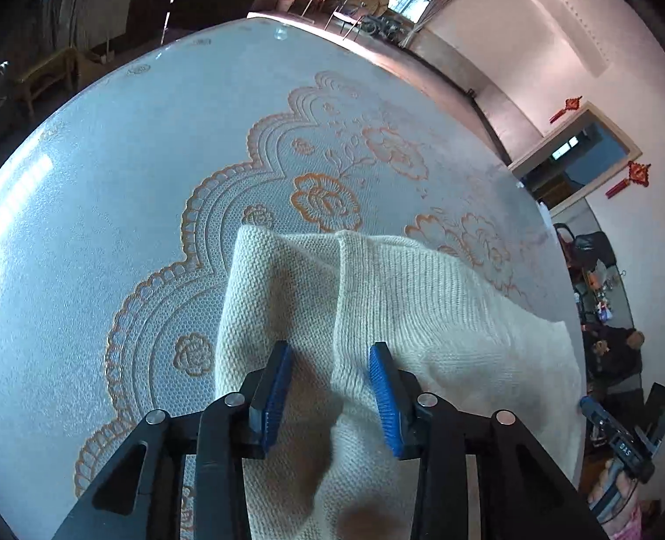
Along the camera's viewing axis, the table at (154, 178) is 134 mm out.
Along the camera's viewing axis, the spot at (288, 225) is 166 mm out.
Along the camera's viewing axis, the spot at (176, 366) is 103 mm out.
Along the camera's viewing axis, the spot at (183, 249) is 128 mm out.
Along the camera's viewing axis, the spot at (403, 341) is 126 mm out.
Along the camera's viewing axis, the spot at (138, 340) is 99 mm out.
